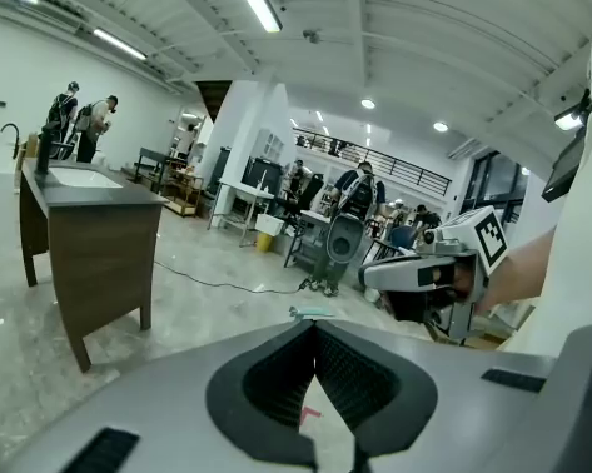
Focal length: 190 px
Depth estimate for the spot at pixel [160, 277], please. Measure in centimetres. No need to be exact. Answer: 131 centimetres
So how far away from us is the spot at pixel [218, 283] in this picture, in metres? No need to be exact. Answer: 1.57 metres
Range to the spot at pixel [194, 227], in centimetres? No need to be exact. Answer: 253 centimetres
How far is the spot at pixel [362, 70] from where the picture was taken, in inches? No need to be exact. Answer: 71 inches
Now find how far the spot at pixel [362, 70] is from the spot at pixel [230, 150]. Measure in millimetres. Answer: 2211 millimetres
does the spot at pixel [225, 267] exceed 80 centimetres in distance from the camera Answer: yes
